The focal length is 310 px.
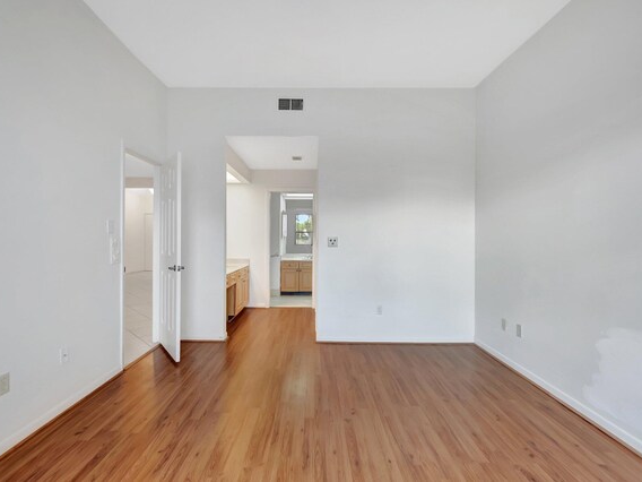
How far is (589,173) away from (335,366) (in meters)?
2.63

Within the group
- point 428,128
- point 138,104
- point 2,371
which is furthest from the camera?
point 428,128

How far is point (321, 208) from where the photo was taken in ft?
12.2

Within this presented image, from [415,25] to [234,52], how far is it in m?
1.66

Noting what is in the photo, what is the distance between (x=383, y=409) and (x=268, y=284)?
3584 millimetres

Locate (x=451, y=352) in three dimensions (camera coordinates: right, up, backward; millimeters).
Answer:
(1465, -1259, -3536)

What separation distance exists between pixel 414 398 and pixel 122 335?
2.67 metres

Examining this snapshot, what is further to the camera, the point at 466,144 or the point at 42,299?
the point at 466,144

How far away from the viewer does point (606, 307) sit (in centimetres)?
219

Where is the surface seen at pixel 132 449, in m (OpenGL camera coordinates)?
(-1.13, -1.25, -1.80)

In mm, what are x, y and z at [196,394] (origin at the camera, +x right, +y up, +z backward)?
(-1025, -1251, -2473)

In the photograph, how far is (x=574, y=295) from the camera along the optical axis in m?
2.43

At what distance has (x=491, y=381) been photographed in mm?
2839

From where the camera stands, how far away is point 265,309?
5448mm

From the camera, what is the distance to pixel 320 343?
3.73 meters

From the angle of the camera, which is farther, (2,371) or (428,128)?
(428,128)

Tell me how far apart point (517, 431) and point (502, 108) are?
2943 mm

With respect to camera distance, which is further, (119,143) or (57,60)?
(119,143)

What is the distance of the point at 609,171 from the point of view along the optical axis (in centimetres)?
216

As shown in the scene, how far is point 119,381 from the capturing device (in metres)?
2.65

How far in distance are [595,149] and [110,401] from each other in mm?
4058

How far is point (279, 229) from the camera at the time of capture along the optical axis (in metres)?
7.20

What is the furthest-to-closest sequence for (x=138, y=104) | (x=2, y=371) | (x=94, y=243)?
1. (x=138, y=104)
2. (x=94, y=243)
3. (x=2, y=371)
